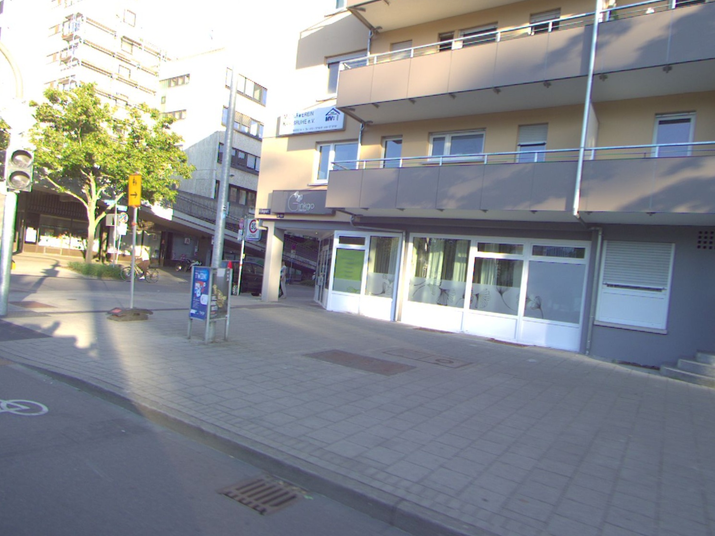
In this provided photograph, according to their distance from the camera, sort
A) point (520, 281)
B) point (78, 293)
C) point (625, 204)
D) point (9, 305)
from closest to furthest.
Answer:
point (625, 204) → point (9, 305) → point (520, 281) → point (78, 293)

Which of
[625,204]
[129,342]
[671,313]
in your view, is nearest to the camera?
[129,342]

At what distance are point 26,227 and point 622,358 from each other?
41877mm

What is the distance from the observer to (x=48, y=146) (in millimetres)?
25354

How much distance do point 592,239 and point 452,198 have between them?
11.3 ft

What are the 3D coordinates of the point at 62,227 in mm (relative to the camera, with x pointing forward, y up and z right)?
(45254, 3597, -27410)

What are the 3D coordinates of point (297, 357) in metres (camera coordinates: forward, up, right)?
(7.61, -1.38, -0.95)

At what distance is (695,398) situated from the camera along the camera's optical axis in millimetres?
7057

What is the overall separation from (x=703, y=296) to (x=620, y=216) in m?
2.33

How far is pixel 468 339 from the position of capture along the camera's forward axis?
1175 centimetres

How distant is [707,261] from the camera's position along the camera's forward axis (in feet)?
31.9

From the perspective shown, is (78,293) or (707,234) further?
(78,293)

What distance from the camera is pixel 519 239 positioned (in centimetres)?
1221

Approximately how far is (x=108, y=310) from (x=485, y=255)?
954cm

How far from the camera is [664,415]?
6.03 m

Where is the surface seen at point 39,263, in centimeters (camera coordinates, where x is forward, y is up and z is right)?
(2873, 23, -1880)

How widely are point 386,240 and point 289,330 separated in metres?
5.52

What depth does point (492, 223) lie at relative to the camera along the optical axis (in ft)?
40.8

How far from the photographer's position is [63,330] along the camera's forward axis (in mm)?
8462

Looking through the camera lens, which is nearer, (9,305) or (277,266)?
(9,305)

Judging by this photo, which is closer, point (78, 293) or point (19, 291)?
point (19, 291)

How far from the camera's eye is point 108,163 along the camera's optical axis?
982 inches

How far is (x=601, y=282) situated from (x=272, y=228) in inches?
432
